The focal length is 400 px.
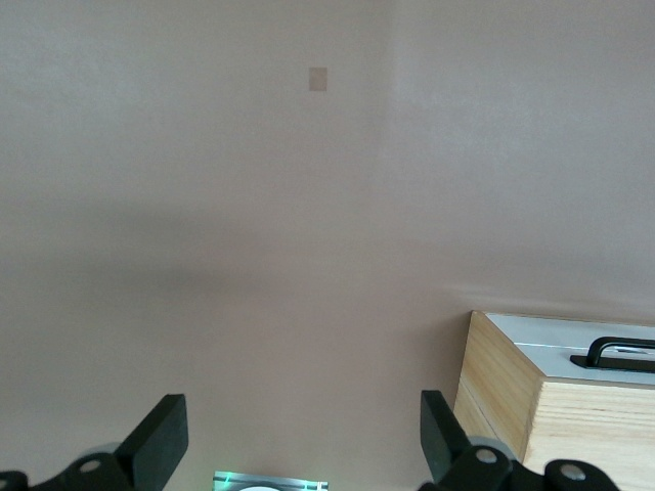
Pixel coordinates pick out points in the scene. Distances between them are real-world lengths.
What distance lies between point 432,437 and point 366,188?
0.458 meters

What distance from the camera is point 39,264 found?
577 millimetres

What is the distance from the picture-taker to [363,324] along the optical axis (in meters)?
0.610

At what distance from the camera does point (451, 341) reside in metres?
0.619

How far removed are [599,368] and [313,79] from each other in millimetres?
496

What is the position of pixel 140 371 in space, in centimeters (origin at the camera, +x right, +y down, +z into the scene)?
(-29.9, 19.2, 62.1)

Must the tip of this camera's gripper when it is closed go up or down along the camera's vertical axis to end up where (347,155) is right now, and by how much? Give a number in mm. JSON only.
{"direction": "up", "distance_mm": 193}

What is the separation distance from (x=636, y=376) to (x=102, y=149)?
28.26 inches

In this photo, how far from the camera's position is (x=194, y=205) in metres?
0.563

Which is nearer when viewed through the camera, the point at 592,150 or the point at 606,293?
the point at 592,150

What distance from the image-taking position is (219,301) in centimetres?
59.6

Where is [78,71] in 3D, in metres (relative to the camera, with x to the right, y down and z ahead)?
(-0.334, -0.237, 0.519)

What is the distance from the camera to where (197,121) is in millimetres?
537

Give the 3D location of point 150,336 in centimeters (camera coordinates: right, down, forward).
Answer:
(-27.6, 13.2, 60.7)

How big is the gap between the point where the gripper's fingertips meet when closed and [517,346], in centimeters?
40.7

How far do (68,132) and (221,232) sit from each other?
245 millimetres

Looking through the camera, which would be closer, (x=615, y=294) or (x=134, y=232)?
(x=134, y=232)

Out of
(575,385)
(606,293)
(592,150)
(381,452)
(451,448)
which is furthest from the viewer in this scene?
(381,452)

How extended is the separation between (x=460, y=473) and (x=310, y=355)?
0.538 m

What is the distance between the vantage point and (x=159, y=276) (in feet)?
1.921

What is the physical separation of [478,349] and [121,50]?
642mm

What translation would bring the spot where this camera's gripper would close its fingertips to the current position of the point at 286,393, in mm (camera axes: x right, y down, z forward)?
(-61, 167, 470)

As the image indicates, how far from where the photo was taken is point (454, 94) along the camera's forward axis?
53.6 centimetres

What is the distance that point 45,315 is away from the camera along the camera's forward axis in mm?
595

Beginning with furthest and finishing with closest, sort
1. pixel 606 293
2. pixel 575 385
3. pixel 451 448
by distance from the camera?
pixel 606 293 > pixel 575 385 > pixel 451 448

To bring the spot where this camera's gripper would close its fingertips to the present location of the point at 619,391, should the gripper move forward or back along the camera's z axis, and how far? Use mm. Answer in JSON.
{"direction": "forward", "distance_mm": 247}

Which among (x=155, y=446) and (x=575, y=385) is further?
(x=575, y=385)
